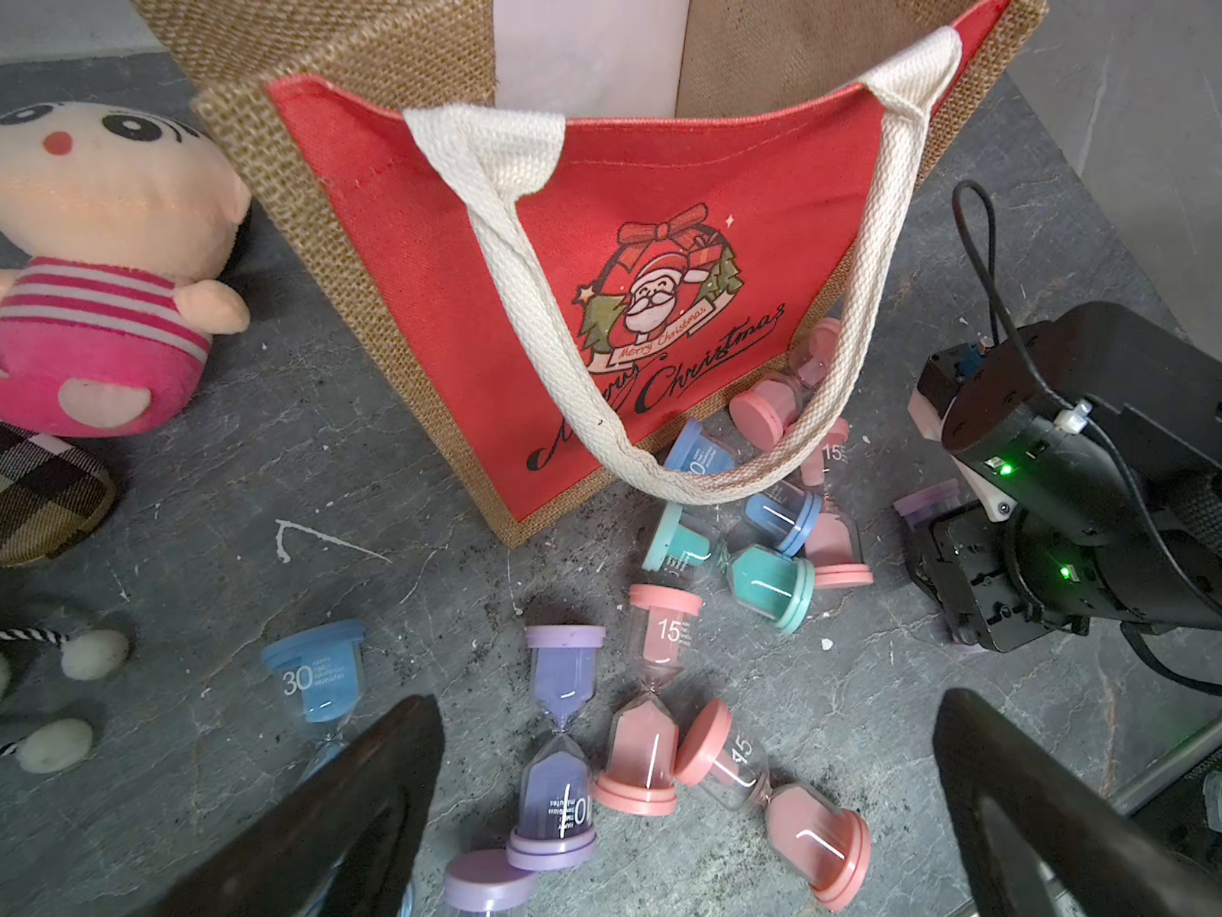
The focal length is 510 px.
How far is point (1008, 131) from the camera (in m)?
0.556
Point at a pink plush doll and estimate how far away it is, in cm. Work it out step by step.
Pixel: (106, 189)
Opposite edges: (103, 105), (103, 435)
Apparent size = 435 - 105 = 330 px
Physical size ≈ 17.1 cm
Depth = focal length × physical size / apparent size = 510 × 17.1 / 330 = 26.4 cm
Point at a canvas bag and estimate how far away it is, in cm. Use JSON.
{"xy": [509, 234], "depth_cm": 13.6}
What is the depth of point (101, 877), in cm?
24.3
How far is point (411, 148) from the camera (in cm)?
13.2
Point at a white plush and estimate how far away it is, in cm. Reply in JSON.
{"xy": [96, 651], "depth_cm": 25.7}
